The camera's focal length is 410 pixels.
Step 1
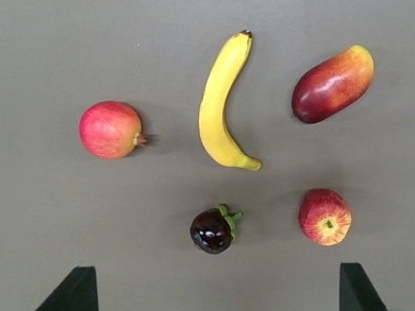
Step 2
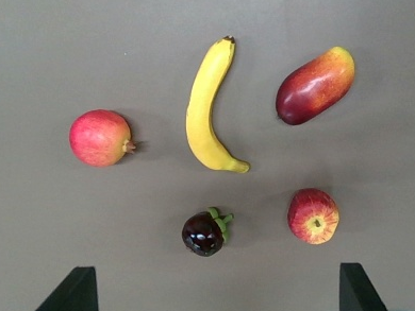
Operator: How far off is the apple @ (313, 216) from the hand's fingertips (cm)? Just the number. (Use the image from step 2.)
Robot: 39.5
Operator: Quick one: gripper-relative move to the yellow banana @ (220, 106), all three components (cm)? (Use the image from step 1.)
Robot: 2.4 to the left, 4.6 up and 37.7 forward
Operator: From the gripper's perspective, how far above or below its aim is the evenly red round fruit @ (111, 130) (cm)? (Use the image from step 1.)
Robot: 1.8 up
